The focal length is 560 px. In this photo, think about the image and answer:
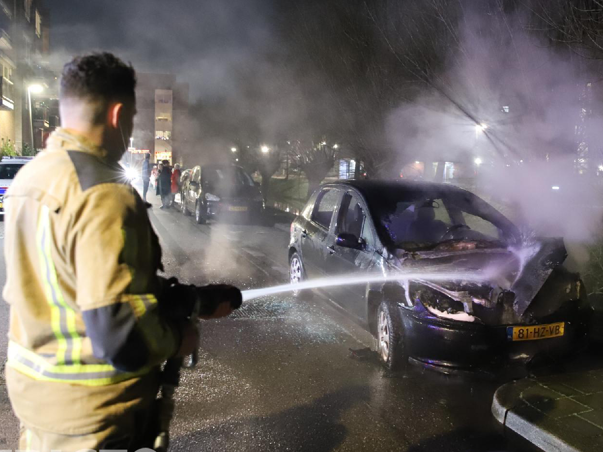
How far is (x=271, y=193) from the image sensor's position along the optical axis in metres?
29.4

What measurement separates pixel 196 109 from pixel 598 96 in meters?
33.0

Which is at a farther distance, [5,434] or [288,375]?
[288,375]

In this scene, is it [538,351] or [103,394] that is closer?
[103,394]

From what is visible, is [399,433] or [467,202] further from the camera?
[467,202]

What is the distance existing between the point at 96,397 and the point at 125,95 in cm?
88

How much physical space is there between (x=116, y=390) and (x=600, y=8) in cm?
584

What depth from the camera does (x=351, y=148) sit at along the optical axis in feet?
47.7

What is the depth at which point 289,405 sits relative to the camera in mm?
4011

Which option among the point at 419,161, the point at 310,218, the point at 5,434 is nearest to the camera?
the point at 5,434

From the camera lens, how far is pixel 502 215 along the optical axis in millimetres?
5619

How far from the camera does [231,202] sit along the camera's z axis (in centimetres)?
1479

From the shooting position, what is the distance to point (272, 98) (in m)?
19.2

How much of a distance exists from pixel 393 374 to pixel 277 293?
9.92 feet

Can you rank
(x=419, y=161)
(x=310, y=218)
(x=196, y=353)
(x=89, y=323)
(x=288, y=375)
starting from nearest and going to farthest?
(x=89, y=323) < (x=196, y=353) < (x=288, y=375) < (x=310, y=218) < (x=419, y=161)

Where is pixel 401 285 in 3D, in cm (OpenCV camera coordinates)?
(82, 48, 451)

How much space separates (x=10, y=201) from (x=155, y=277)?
0.45 meters

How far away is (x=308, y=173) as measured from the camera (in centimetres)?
2241

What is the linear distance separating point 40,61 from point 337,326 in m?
44.6

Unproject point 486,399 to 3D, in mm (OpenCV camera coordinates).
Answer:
(1395, 1305, 4152)

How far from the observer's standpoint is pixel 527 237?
5206mm

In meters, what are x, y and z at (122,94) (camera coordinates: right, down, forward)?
(-0.54, -0.40, 1.74)

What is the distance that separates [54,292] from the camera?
1585 mm
